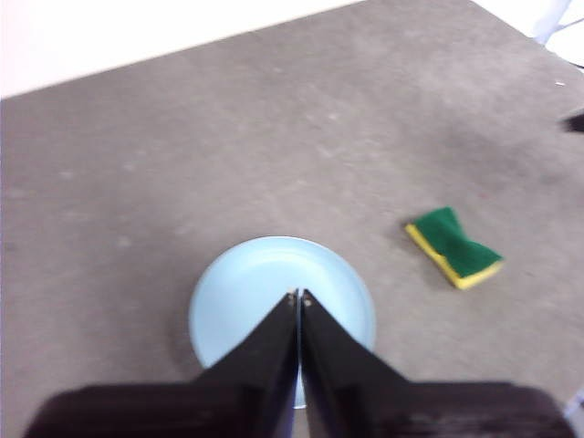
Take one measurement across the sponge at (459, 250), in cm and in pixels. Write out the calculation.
True size ≈ 10.8 cm
Edge pixels: (427, 214), (484, 279)
Size in pixels = √((484 - 427)² + (279 - 214)²) = 86 px
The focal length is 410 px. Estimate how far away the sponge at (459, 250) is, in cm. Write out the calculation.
Distance from the camera = focal length × true size / size in pixels = 410 × 10.8 / 86 = 51.5 cm
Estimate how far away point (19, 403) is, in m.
0.41
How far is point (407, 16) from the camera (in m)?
0.94
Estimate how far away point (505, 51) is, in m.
0.89
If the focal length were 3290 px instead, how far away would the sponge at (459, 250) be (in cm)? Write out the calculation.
Distance from the camera = focal length × true size / size in pixels = 3290 × 10.8 / 86 = 413.2 cm
